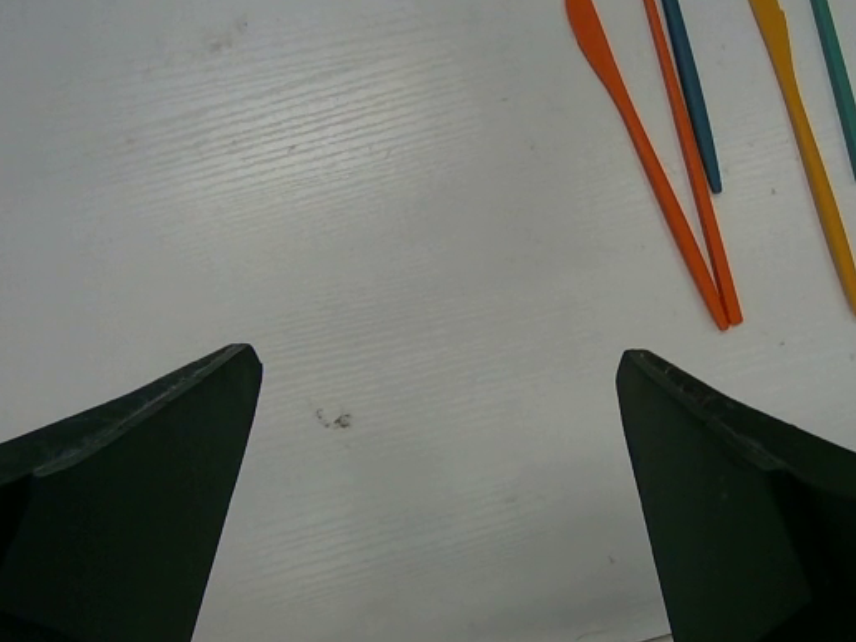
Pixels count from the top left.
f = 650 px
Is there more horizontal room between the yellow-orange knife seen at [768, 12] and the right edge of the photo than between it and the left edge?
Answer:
No.
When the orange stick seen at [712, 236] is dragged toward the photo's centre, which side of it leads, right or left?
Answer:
Left.
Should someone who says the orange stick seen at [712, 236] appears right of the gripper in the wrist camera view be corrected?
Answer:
No.
